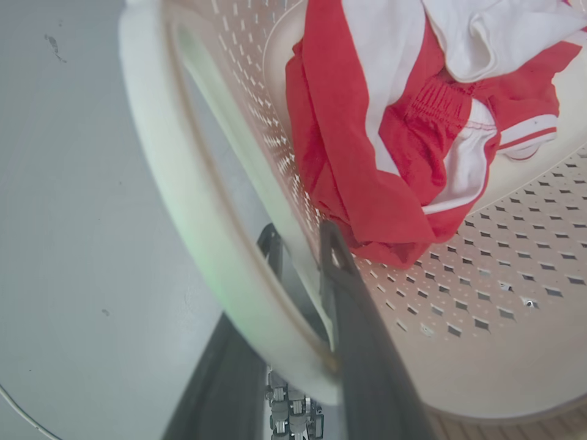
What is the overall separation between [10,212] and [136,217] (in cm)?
19.3

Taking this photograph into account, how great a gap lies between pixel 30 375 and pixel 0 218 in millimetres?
280

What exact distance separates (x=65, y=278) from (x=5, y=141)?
226mm

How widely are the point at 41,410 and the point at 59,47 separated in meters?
0.605

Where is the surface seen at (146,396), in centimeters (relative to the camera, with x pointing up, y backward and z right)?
(-29.0, -50.4, -24.0)

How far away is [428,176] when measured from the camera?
0.606 ft

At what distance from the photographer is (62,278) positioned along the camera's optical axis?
49.9cm

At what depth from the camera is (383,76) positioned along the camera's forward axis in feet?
0.513

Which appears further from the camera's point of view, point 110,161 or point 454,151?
point 110,161

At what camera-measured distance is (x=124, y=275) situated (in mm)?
503

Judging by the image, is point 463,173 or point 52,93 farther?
point 52,93

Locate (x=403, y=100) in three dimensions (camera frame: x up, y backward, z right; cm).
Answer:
(7.1, -17.3, 6.6)

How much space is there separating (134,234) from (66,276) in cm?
13.6

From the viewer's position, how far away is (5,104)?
0.431 metres

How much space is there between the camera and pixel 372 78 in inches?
6.13

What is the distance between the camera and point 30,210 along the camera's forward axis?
471 millimetres

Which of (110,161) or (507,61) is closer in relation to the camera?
(507,61)

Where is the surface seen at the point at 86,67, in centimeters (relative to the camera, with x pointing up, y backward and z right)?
(21.8, -42.8, -29.6)

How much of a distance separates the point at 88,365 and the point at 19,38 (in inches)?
20.56

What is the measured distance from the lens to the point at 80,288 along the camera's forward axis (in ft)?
1.658

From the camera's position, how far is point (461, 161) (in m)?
0.185
